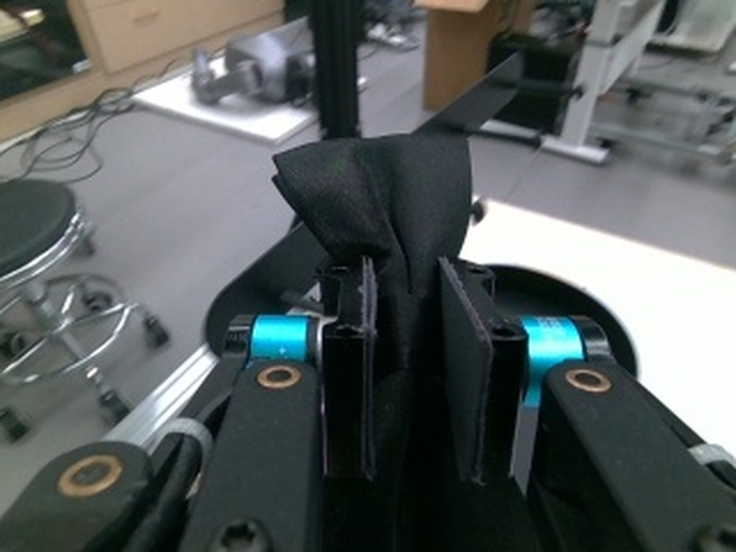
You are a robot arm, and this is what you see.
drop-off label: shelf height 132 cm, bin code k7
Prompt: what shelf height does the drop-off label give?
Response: 132 cm

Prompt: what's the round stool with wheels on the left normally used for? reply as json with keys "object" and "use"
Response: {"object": "stool", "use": "sitting on and rolling around while working"}

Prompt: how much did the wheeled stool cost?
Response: can't tell from the photo

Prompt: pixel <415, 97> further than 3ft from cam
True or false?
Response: True.

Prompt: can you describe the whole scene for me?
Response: a gripper with two black jaws and bright blue parts is holding up a bunched piece of black fabric. behind it is a room with a grey floor, a rolling stool on the left and some loose cables. there's also wooden furniture and a white-legged frame in the blurry background.

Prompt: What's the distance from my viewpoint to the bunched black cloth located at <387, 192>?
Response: Around 0.3ft.

